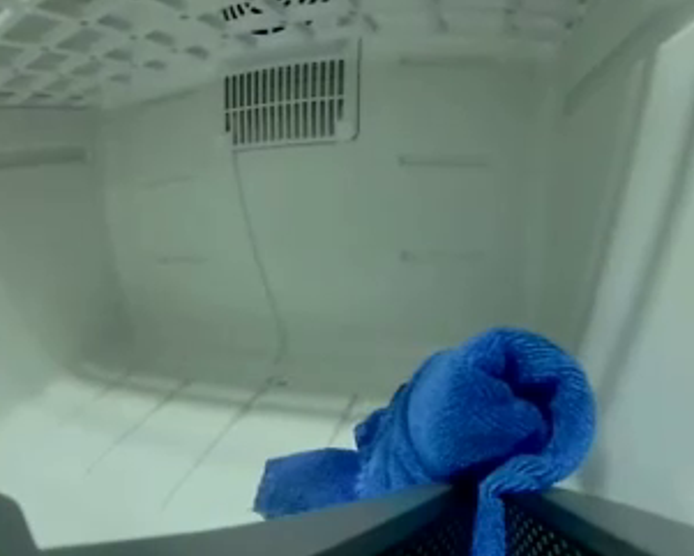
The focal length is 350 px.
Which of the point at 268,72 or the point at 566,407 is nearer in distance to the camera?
the point at 566,407

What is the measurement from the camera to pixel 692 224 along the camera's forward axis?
0.045 meters

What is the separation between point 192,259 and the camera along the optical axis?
290mm

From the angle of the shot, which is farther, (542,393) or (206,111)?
(206,111)

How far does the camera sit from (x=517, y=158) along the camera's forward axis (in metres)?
0.186

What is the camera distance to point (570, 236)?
0.443 feet

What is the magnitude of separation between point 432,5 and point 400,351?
20.6 cm

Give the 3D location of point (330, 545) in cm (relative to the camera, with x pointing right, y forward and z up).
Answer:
(-0.8, 6.6, -5.6)

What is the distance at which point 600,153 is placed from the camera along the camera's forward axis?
9.7cm

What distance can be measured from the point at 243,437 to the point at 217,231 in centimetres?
15.0

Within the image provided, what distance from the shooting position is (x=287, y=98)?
0.234 metres

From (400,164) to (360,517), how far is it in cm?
19.2

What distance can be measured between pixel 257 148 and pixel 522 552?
10.48 inches

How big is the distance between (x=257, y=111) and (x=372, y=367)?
0.194 m

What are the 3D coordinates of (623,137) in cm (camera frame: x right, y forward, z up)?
(7.6, 7.7, 4.5)

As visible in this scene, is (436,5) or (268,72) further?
(268,72)

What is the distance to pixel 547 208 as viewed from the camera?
0.180 meters

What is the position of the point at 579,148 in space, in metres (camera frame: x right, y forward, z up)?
(0.094, 0.122, 0.059)

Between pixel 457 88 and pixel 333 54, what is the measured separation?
83 mm

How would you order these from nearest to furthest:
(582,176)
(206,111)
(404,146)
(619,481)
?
(619,481) < (582,176) < (404,146) < (206,111)

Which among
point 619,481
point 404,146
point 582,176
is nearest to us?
point 619,481

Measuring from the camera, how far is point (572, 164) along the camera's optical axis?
0.438 feet

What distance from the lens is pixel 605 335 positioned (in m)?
0.089
